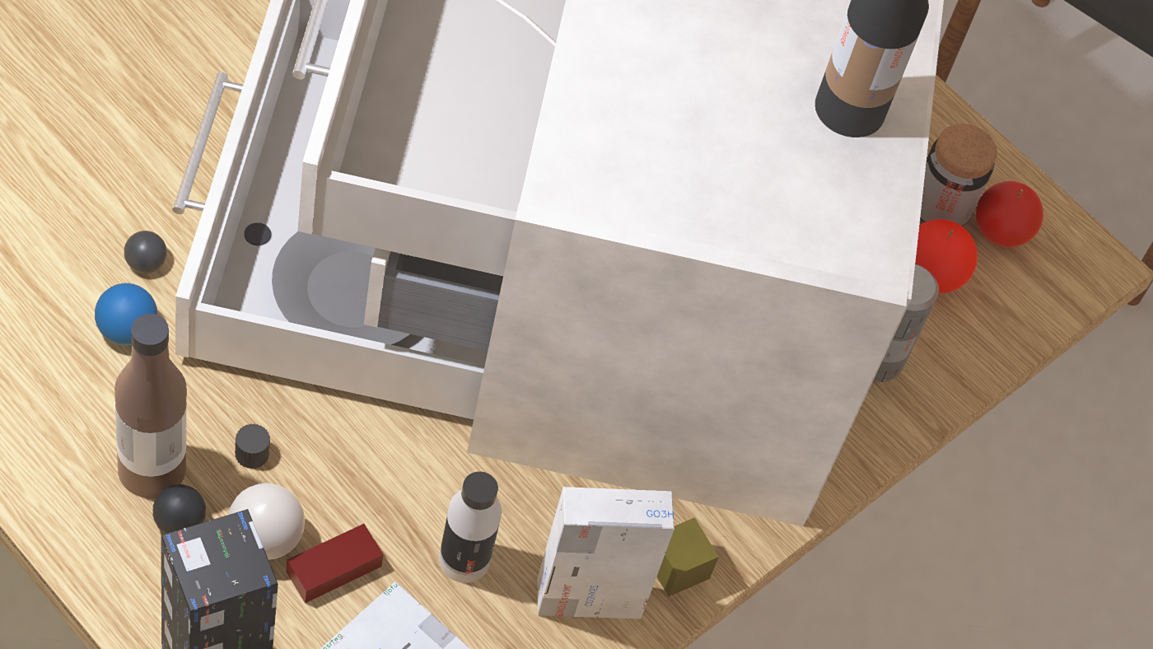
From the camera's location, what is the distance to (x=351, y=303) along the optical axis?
2228 millimetres

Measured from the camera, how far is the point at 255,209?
227.5 cm

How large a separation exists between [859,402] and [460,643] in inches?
15.56

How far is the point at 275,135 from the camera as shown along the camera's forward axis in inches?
91.57

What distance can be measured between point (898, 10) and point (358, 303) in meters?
0.632

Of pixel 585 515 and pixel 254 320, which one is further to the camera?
pixel 254 320

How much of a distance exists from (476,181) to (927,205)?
0.552 m

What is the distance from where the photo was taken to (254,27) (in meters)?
2.419

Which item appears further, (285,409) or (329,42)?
(329,42)

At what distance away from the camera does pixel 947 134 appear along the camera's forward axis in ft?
7.670

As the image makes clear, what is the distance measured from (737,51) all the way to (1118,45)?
5.682 feet

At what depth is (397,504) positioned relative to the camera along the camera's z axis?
2.147 metres

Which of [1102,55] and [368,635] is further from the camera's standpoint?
[1102,55]

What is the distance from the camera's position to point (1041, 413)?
3.207 m

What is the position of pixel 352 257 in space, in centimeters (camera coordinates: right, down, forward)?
(-21.2, -6.3, 225.7)

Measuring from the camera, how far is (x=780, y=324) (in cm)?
193.7

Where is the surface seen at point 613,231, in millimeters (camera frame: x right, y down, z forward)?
(30, -74, 1887)

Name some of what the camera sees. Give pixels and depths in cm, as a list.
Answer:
- block (334, 562): 208.1 cm
- bottle (471, 529): 203.4 cm
